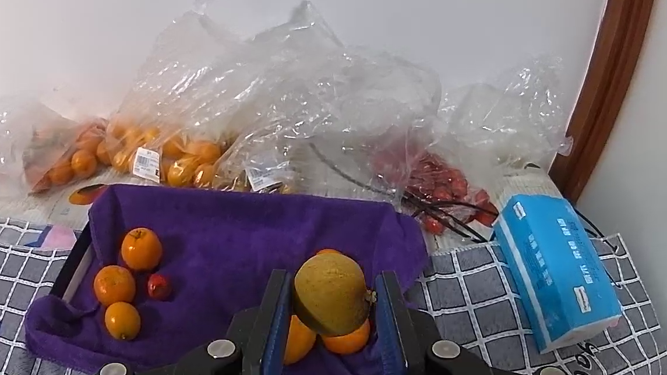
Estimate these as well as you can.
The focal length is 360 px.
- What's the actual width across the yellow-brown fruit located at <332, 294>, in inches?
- 1.0 in, roughly.
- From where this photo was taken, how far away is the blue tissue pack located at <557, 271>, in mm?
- I'd say 271 mm.
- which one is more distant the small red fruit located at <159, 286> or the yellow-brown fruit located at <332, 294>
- The small red fruit is farther.
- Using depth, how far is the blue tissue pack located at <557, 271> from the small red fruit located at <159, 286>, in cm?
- Roughly 35.7 cm.
